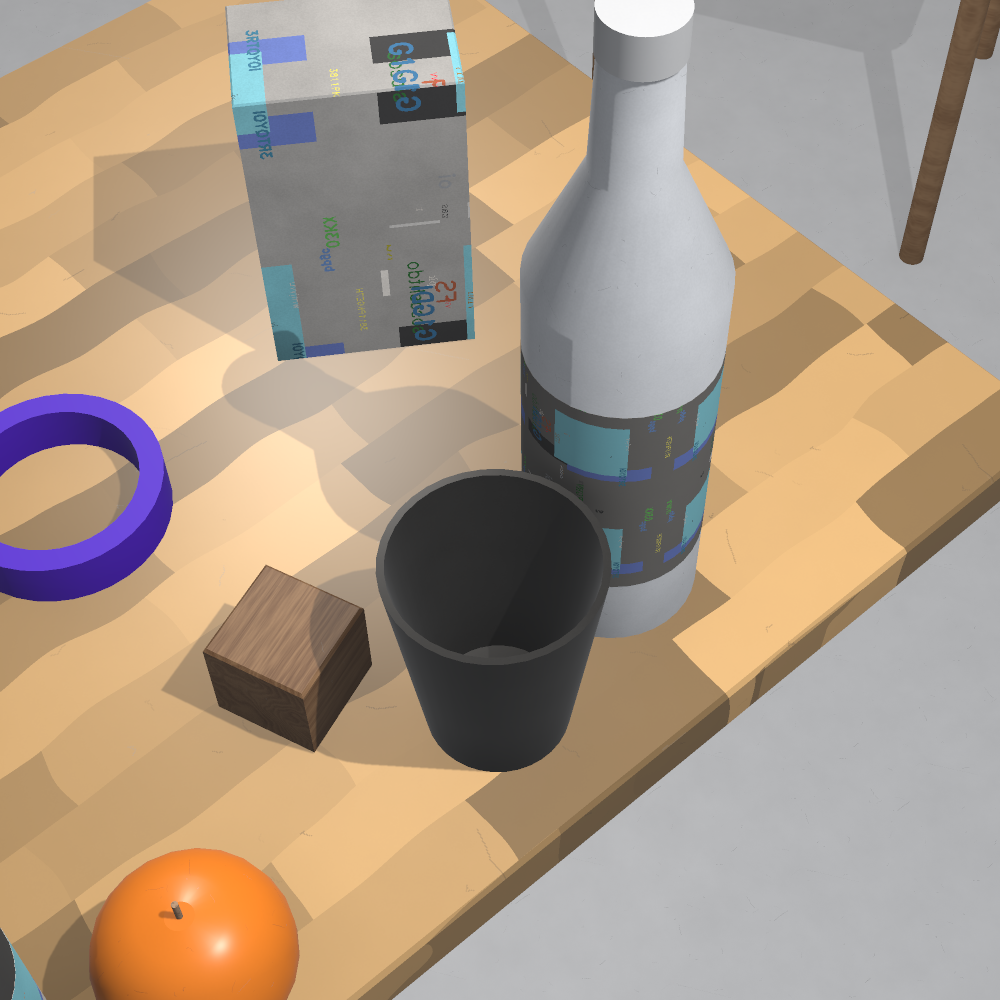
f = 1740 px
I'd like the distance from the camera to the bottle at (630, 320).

It's roughly 58.7 cm from the lens.

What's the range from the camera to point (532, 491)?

Maybe 66.4 cm.

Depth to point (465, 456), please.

Roughly 80.2 cm.

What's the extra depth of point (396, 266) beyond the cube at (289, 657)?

About 11.0 cm.

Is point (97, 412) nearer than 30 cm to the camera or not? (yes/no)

no

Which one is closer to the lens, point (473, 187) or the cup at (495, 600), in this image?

The cup at (495, 600) is closer.

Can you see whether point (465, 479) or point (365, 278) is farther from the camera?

Point (365, 278) is the farther one.

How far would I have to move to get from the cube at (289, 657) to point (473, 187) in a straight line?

Roughly 32.1 cm in a straight line.

